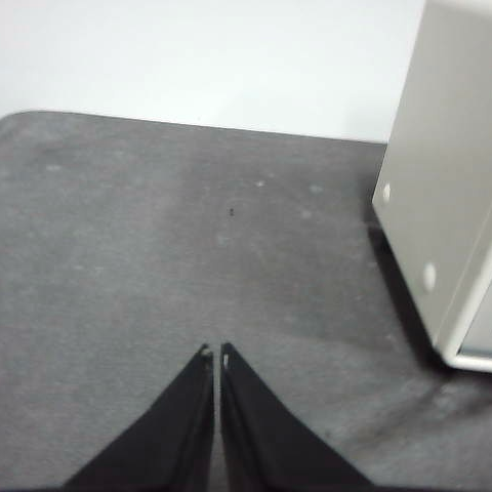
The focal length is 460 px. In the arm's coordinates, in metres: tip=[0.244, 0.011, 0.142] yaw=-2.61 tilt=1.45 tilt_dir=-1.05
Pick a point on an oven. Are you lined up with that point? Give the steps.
Oven: at (472, 185)
Going straight down, the gripper lands: below the picture
Error right in the picture ≈ 0.138 m
Error up in the picture ≈ 0.148 m
Picture right, in the arm's axes = (cos(yaw), sin(yaw)) = (cos(-2.61), sin(-2.61)) = (-0.862, -0.507)
Picture up, in the arm's axes = (-sin(yaw), cos(yaw)) = (0.507, -0.862)
Move = error right × picture right + error up × picture up = 0.138 × (-0.862, -0.507) + 0.148 × (0.507, -0.862) = (-0.044, -0.198) m
Goal = tip + move = (0.244, 0.011) + (-0.044, -0.198) = (0.200, -0.187) m
Distance to move = √((-0.044)² + (-0.198)²) = 0.203 m
Lined up (within 0.02 m)? 0.203 ≥ 0.02, so no
